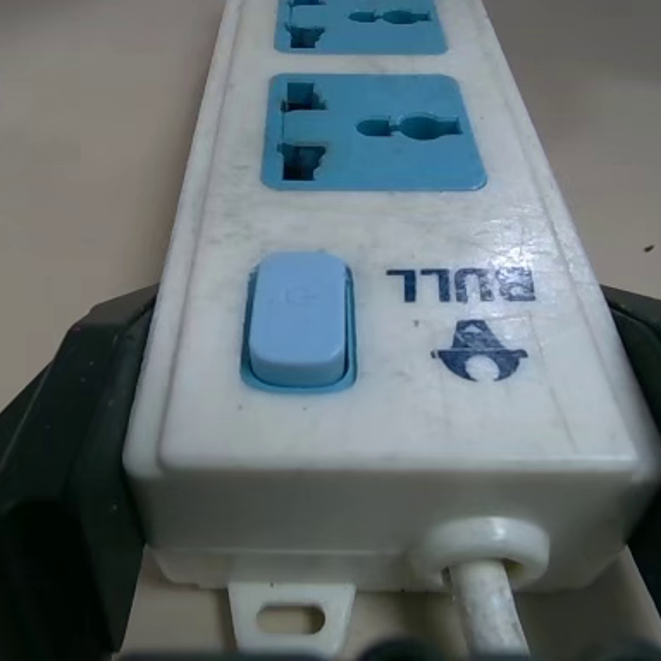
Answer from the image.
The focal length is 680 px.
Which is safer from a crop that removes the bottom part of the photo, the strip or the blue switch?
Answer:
The strip.
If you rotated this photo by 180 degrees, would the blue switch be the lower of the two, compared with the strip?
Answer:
No.
